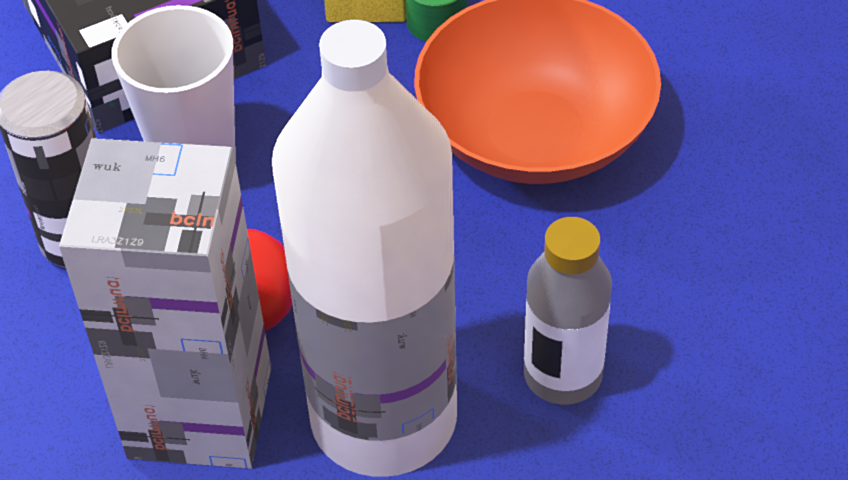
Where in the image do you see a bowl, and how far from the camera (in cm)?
(538, 87), 116.4 cm

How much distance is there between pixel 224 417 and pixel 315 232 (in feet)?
0.584

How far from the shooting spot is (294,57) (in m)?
1.194

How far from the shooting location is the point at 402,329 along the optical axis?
871 mm

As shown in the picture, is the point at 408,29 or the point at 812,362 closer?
the point at 812,362

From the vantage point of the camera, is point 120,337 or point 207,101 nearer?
point 120,337

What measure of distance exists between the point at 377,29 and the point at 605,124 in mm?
394

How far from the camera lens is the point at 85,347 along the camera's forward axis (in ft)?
3.426

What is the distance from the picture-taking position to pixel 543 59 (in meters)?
1.168

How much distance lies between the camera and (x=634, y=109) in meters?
1.121

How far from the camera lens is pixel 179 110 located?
3.396ft

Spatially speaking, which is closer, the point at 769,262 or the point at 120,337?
the point at 120,337

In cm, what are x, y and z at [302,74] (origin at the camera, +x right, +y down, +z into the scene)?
(-8.5, -11.6, 118.3)

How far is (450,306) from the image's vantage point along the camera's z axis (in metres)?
0.900

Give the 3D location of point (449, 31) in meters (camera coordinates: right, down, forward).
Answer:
(0.017, -0.141, 1.141)

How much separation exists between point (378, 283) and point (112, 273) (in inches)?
5.28

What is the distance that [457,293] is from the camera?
106.2 centimetres

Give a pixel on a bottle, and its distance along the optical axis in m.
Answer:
[370,259], 0.819 m

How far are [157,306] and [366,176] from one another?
14.8 centimetres
